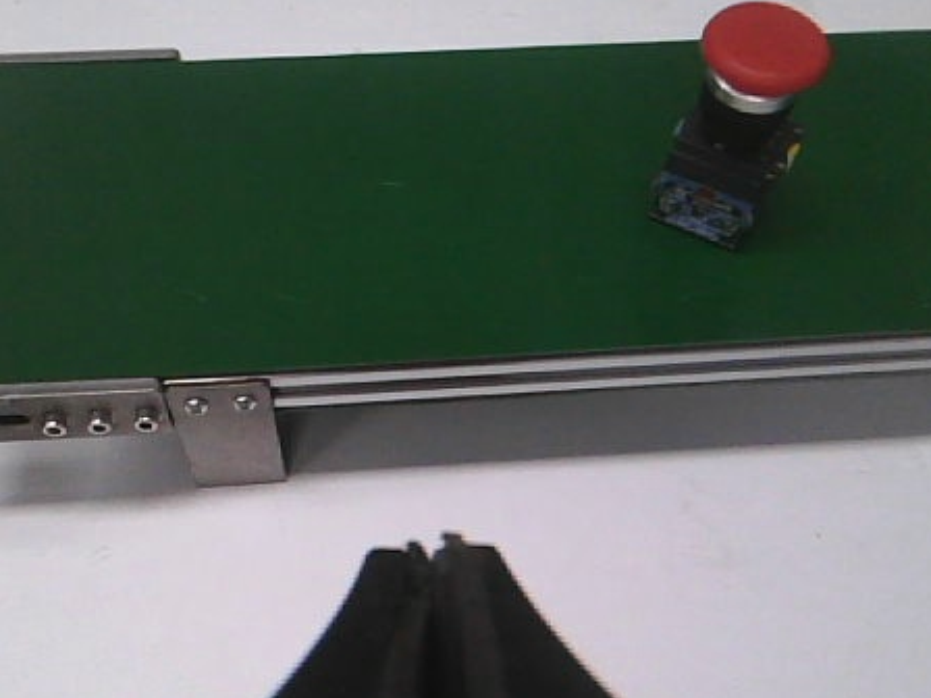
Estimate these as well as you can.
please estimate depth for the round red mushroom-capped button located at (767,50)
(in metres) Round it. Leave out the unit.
0.31

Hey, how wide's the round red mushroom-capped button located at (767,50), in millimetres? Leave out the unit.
37

